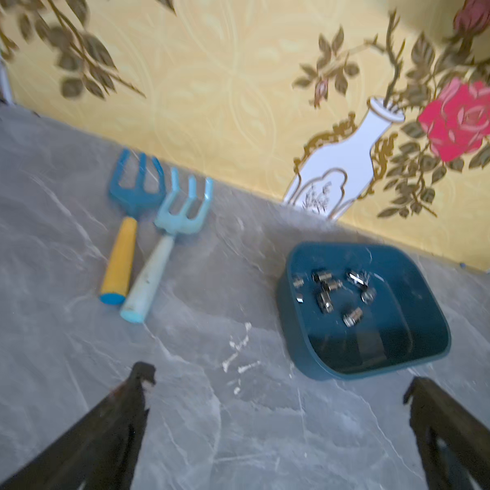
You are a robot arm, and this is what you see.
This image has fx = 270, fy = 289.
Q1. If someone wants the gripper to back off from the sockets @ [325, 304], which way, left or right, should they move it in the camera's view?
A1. left

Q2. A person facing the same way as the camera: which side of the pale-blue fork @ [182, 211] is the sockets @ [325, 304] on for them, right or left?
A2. right

